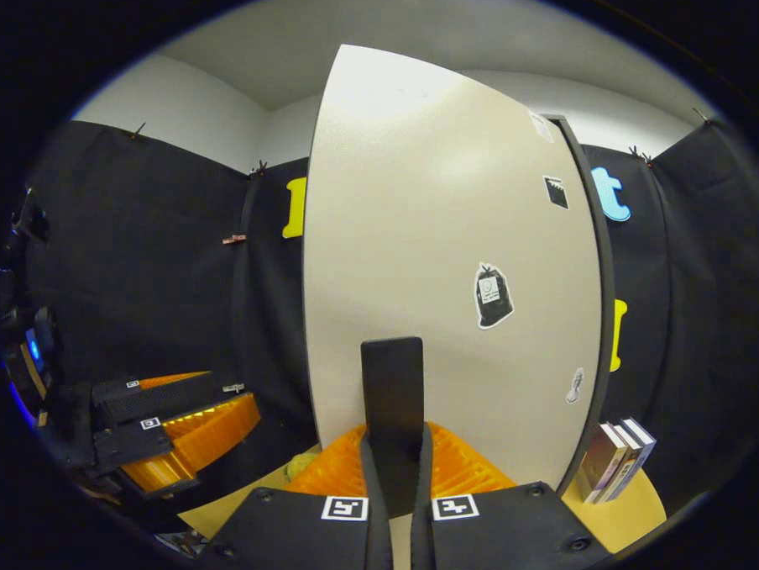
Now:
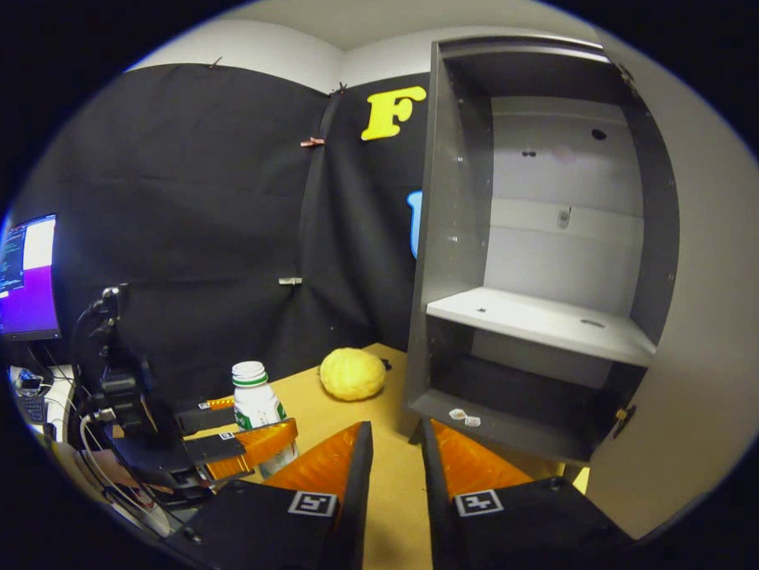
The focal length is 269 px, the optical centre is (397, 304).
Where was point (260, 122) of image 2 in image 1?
[183, 218]
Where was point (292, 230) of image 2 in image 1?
[226, 336]
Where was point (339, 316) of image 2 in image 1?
[286, 415]
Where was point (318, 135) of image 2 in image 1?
[239, 230]
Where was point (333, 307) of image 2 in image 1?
[279, 408]
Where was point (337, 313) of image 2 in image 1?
[283, 412]
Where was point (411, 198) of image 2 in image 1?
hidden
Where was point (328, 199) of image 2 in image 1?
[255, 302]
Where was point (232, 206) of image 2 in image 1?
[167, 317]
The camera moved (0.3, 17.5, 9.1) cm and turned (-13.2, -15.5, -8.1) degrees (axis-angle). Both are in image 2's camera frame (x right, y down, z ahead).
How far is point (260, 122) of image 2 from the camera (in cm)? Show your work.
Same point in image 1: (183, 218)
Lens distortion: too large to triangulate
Estimated depth ~ 78.5 cm
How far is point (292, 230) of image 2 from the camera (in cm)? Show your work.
Same point in image 1: (226, 336)
Lens distortion: too large to triangulate
Estimated depth ~ 101.3 cm
